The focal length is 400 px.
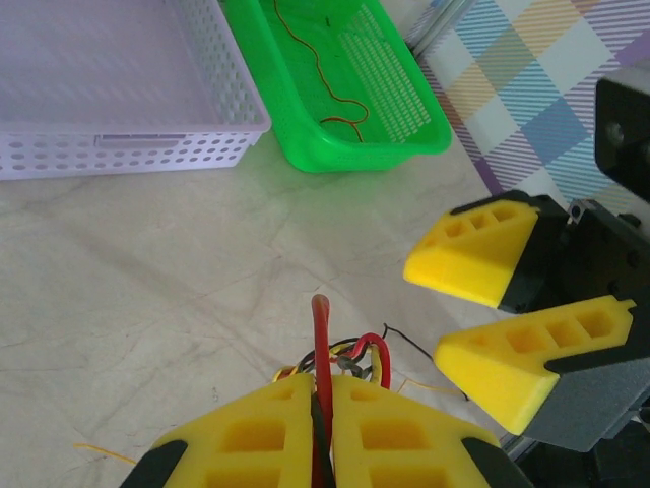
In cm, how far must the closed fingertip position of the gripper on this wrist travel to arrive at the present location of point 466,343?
6.8

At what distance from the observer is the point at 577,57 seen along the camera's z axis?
66.9cm

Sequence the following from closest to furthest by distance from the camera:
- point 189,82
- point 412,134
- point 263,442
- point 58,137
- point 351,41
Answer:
point 263,442, point 58,137, point 189,82, point 412,134, point 351,41

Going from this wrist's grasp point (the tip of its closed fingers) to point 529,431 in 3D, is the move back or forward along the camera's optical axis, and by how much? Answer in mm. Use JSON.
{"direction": "forward", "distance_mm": 43}

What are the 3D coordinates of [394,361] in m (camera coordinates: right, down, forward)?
(0.085, 0.131, 0.451)

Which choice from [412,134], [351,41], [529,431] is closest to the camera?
[529,431]

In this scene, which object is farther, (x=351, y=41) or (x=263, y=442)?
(x=351, y=41)

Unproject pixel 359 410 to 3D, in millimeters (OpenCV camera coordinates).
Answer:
(7, 30, 73)

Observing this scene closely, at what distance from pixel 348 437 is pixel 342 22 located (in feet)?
2.42

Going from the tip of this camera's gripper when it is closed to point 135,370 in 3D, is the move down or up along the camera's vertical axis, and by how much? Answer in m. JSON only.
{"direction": "down", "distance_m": 0.065}

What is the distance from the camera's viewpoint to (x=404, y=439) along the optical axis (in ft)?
0.23

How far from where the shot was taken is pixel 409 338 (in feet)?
1.57

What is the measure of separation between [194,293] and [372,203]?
28.4 cm

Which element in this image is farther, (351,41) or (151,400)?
(351,41)

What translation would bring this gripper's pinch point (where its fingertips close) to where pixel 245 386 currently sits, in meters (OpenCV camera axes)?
(-0.067, 0.091, 0.263)

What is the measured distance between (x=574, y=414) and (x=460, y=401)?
37.4 centimetres

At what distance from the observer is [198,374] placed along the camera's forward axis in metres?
0.34

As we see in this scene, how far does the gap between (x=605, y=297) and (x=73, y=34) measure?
534 millimetres

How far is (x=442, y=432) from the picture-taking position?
0.07 meters

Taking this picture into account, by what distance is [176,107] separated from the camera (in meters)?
0.46

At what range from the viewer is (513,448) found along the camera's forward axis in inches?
18.79

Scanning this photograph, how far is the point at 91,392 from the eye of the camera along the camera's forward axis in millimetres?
297

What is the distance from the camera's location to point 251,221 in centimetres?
44.2

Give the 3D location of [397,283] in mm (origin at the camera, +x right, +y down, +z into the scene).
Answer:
(100, 48, 511)

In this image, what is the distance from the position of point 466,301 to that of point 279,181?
309mm

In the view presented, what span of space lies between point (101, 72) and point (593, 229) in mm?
474

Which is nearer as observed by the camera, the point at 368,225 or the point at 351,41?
the point at 368,225
